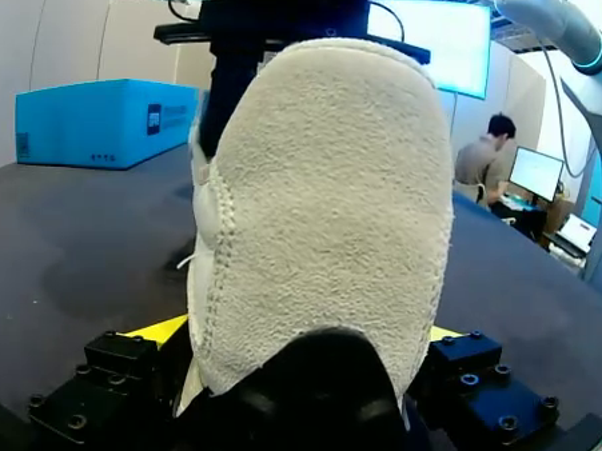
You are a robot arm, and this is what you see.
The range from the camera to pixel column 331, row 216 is 2.4 inches.
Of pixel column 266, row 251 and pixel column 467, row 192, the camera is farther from pixel column 467, row 192.
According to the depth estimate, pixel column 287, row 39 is 4.3 inches from the camera.
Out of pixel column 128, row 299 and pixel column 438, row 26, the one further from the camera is pixel column 438, row 26.
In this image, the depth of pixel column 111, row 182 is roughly 12.3 inches.
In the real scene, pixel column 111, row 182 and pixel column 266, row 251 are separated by 14.1 inches, point to point.
